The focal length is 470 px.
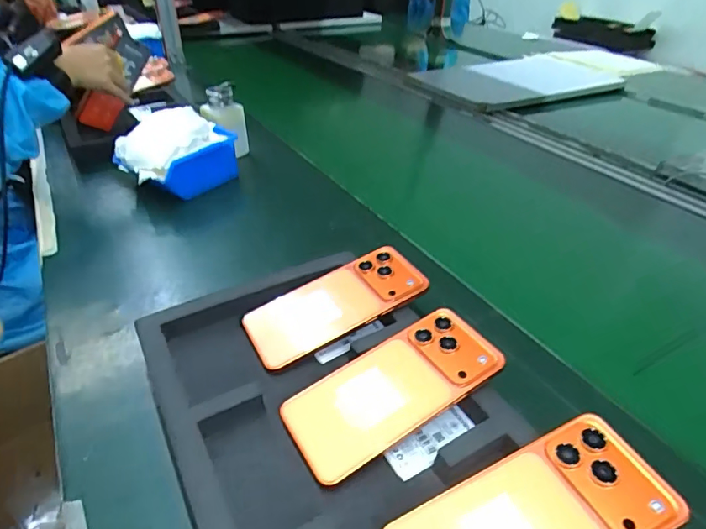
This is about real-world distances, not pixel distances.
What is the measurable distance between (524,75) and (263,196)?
99.4 cm

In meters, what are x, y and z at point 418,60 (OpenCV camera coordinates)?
(0.345, -1.083, 2.505)

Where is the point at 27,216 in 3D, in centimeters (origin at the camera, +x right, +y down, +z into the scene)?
(-59.0, -8.8, 85.8)

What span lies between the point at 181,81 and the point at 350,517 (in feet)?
4.133

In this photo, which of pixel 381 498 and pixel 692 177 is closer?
pixel 381 498

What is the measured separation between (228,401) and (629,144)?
46.93 inches

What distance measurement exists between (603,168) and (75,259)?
0.806 metres

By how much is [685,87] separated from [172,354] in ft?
4.911

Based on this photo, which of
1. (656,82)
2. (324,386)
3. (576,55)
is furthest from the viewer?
(576,55)

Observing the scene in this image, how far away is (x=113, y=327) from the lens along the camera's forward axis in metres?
0.459

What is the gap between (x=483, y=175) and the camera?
1132 millimetres

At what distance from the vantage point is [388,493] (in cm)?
31.5

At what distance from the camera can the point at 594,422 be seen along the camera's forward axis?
30.9 centimetres

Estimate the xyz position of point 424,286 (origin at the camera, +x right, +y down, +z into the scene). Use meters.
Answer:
(0.065, 0.020, 0.432)

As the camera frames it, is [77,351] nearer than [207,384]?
No

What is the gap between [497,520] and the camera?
0.278m

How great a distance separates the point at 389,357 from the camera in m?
0.382

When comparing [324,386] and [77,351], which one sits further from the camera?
[77,351]

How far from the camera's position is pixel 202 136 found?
673 mm

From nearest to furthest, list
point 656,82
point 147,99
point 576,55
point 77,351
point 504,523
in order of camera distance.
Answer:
point 504,523 < point 77,351 < point 147,99 < point 656,82 < point 576,55

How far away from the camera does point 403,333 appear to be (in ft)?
1.293

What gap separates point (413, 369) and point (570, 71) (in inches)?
52.55

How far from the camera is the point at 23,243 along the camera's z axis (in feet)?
2.684
